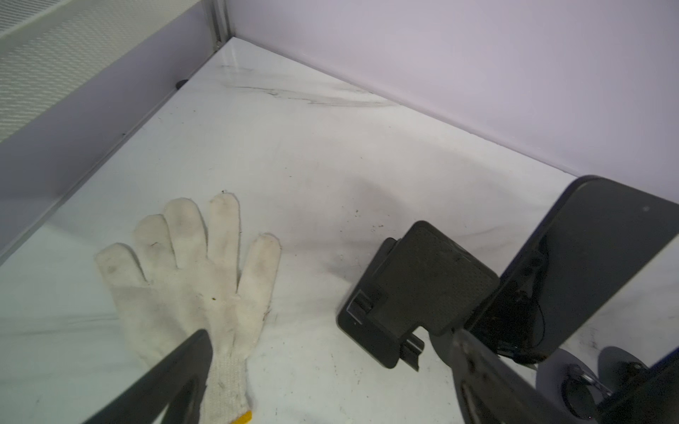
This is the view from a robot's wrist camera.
Query: Is the white glove neither right of the centre nor in the exact middle of the photo?
A: no
B: yes
Result: B
Query: Measured horizontally, which side edge of the photo is a shorter distance from the white glove: left or right?
A: right
B: left
Result: B
